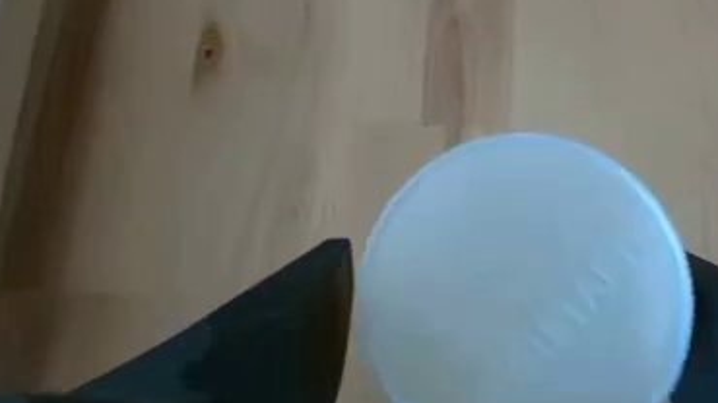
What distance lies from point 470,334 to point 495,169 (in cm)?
2.6

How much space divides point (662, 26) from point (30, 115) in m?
0.176

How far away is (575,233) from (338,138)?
0.276 ft

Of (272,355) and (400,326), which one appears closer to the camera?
(272,355)

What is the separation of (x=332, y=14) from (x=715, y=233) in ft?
0.375

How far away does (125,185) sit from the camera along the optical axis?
17.7 centimetres

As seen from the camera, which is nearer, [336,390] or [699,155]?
[336,390]

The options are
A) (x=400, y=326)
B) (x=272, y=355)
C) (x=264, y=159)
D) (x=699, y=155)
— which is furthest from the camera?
(x=264, y=159)

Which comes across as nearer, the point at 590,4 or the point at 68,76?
the point at 590,4

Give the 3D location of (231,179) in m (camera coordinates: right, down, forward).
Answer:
(-0.033, -0.006, 0.171)

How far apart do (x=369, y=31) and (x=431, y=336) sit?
100 millimetres

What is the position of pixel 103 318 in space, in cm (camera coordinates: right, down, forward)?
(-6.4, 2.9, 17.1)

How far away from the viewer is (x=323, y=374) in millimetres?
90

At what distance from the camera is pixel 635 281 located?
0.298 ft

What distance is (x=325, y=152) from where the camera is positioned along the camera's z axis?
16.6cm

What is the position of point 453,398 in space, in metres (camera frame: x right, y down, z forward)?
(0.014, 0.029, 0.095)

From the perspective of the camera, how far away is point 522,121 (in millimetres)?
156

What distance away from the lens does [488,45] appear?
162 mm

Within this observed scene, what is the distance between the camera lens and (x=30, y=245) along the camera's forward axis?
18.0cm

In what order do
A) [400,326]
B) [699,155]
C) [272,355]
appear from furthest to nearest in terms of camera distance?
[699,155] > [400,326] > [272,355]

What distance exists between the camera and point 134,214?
0.175 meters

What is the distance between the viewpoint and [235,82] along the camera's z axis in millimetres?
176

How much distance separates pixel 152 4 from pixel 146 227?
0.066m
